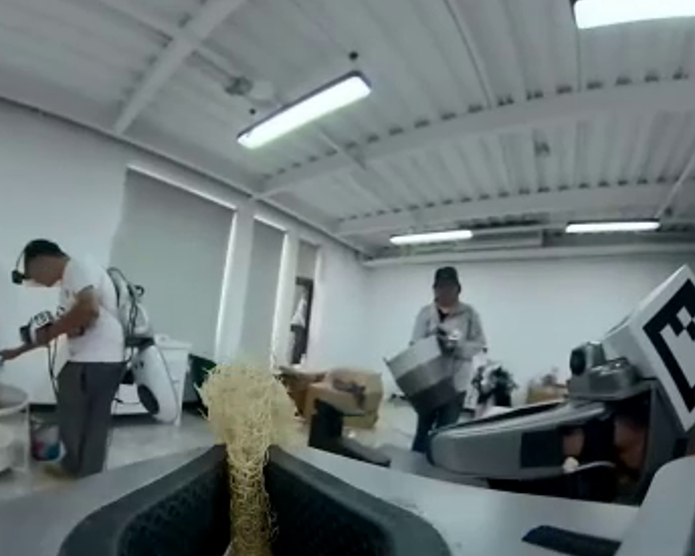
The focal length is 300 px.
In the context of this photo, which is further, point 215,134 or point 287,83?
point 215,134

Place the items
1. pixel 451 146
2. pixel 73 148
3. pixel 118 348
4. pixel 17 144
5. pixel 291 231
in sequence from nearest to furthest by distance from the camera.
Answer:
pixel 118 348 → pixel 17 144 → pixel 73 148 → pixel 451 146 → pixel 291 231

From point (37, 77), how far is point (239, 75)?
1.876m

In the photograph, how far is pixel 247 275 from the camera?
3.802m

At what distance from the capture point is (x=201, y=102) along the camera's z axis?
226.0 centimetres

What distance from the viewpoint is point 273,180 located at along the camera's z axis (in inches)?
142.61

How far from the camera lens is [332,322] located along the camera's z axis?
5011 mm

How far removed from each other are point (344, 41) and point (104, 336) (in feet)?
7.523

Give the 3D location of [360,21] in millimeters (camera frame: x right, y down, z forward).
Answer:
(190, -1582, 1675)

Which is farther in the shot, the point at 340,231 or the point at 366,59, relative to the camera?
the point at 340,231

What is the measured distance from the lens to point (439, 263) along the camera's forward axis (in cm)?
516.4

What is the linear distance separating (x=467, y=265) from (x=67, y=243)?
17.603ft

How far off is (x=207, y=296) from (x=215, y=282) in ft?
0.726

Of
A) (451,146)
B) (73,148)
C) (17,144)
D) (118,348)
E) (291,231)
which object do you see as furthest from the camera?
(291,231)

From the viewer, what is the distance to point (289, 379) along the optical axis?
352.5 centimetres

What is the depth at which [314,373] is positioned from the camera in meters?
3.689

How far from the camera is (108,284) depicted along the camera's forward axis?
3.685 ft

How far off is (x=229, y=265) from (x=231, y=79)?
238.4 cm

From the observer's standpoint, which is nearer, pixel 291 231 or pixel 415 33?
pixel 415 33

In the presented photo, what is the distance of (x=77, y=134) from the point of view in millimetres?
1990

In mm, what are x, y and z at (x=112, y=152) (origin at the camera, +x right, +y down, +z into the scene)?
(-2214, -1323, 2312)

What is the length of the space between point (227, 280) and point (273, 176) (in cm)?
141.7

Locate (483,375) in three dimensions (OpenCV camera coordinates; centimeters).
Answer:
(194.5, 129.9, 428.4)
